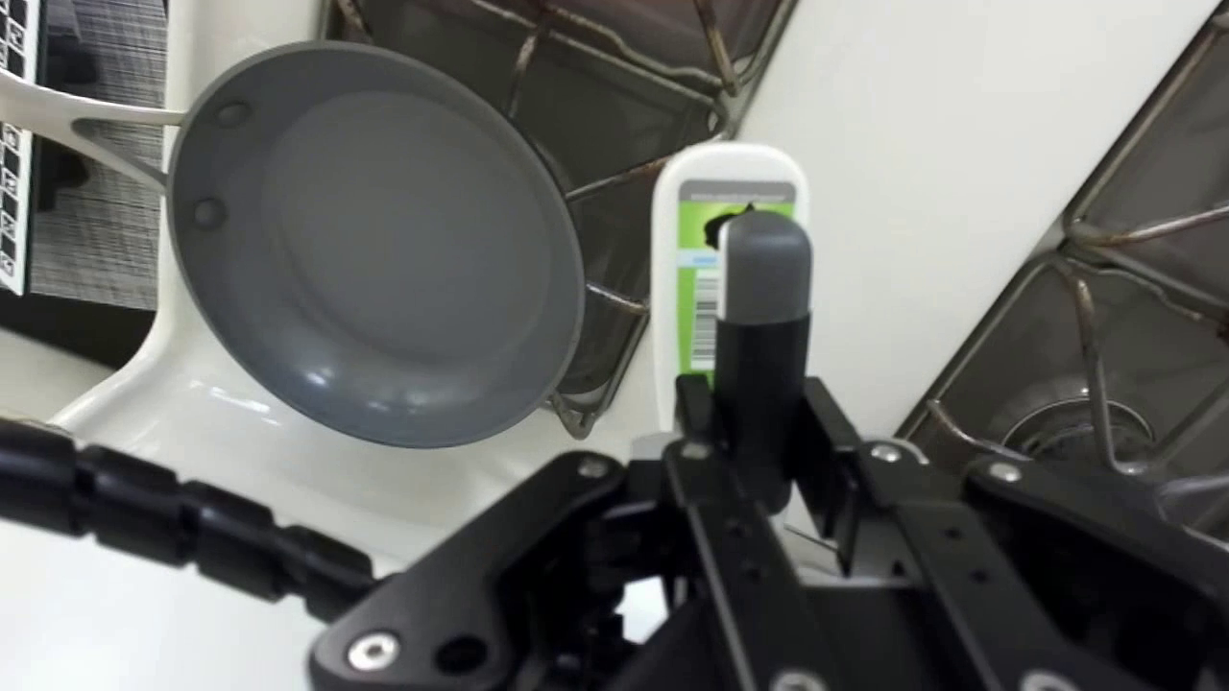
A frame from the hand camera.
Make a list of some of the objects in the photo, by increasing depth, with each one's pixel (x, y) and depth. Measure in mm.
white gas stove: [937, 142], 350 mm
metal stove grate: [1145, 222], 360 mm
metal stove grate: [539, 45], 363 mm
gray frying pan: [380, 249], 384 mm

